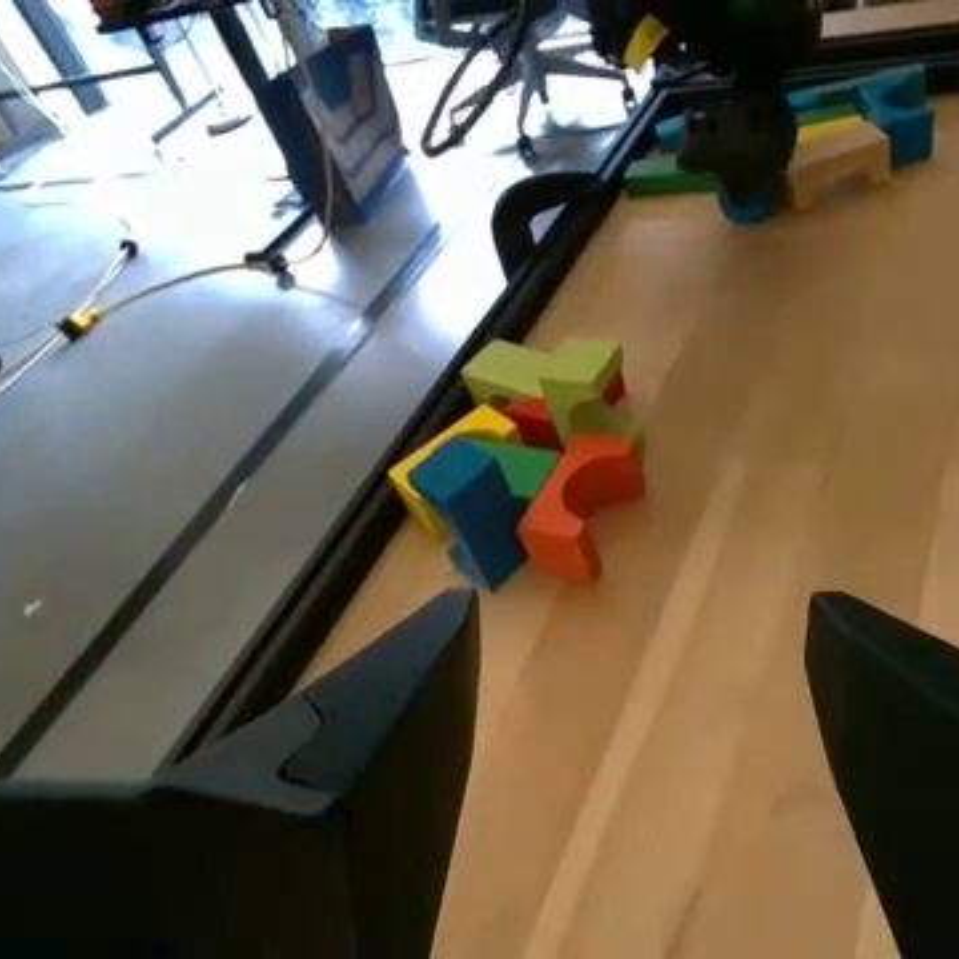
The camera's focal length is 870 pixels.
### Would the blue block at x=456, y=478 go between two walls 2 inches apart? (yes/no)
yes

### How far off is the green block at x=526, y=462 from the yellow block at x=840, y=123? No need to be exact. Spell it out.
fourteen inches

### How far into the scene is the green block at x=526, y=462, counting from the camera? No need to be exact. Spell it out.
sixteen inches

